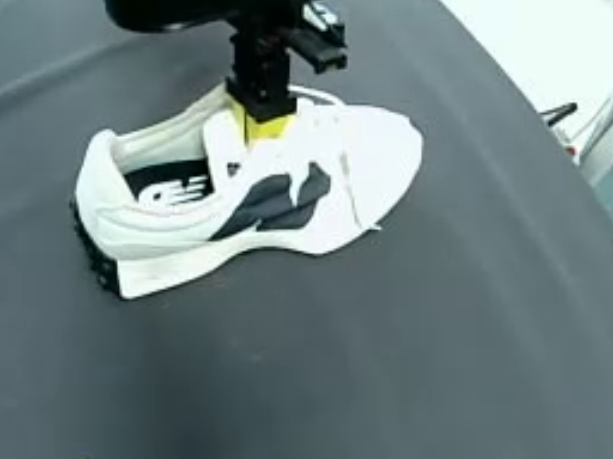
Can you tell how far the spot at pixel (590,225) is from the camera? 0.495 m
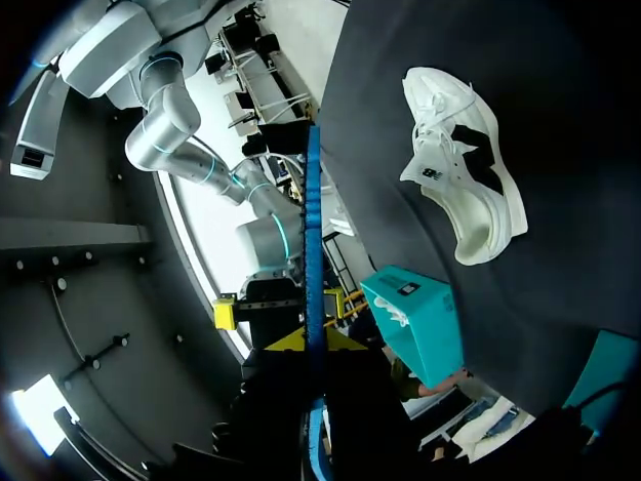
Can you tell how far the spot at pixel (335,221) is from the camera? 3.015 m
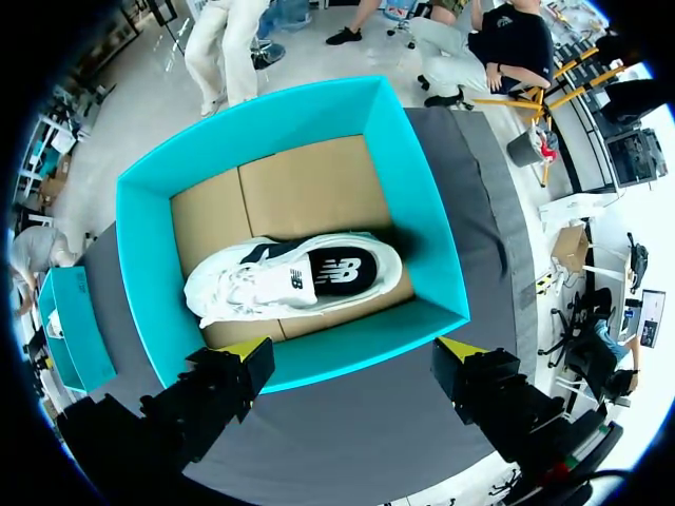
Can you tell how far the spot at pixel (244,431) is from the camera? 0.302 m
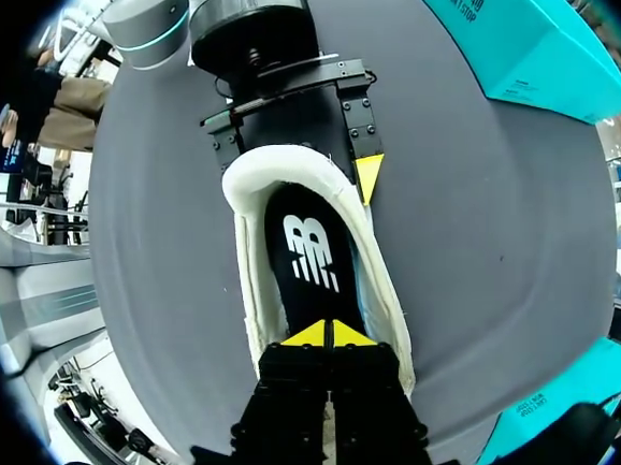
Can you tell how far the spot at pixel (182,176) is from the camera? 0.222 m
